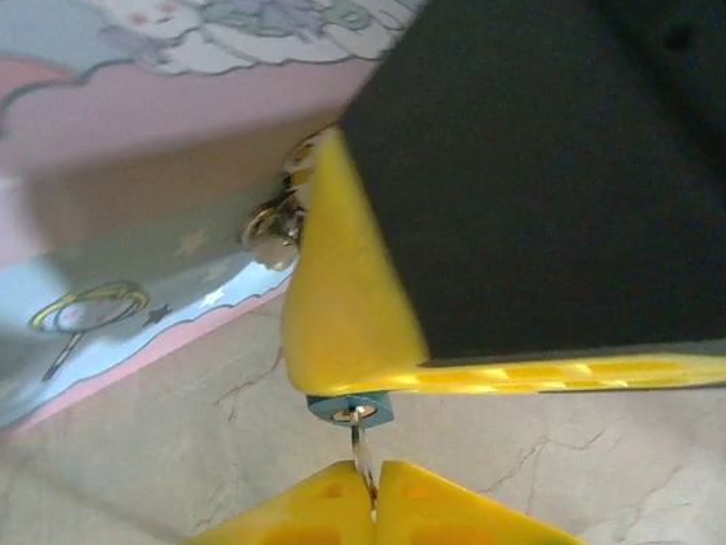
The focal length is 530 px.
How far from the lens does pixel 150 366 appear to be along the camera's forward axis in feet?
0.407

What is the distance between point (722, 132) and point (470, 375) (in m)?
0.035

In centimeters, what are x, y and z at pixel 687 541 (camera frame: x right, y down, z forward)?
(10.7, 8.8, 16.7)

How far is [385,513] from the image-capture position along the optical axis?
2.81 inches

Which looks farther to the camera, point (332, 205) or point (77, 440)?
point (77, 440)

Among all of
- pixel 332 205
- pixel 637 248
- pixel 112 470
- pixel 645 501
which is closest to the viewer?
pixel 637 248

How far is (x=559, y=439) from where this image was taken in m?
0.169

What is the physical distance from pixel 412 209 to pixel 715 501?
19.6 cm

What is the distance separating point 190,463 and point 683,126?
0.359ft

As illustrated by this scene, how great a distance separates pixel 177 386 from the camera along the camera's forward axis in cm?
12.4

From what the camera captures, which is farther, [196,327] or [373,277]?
[196,327]

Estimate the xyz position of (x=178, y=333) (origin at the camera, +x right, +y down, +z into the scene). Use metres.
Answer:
(-0.042, 0.014, 0.122)

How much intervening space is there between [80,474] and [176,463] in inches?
0.73

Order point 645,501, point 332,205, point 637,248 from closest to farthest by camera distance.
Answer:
point 637,248 → point 332,205 → point 645,501

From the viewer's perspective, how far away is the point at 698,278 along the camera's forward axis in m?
0.043

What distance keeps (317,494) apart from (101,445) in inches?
2.24

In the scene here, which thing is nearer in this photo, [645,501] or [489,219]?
[489,219]

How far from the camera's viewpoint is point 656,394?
8.14 inches

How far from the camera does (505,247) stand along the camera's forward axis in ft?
0.176

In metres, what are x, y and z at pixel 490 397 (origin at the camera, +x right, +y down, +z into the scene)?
(0.041, 0.040, 0.166)

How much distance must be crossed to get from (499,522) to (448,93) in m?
0.055

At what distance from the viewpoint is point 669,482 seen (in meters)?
0.180

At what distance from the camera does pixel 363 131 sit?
68 mm
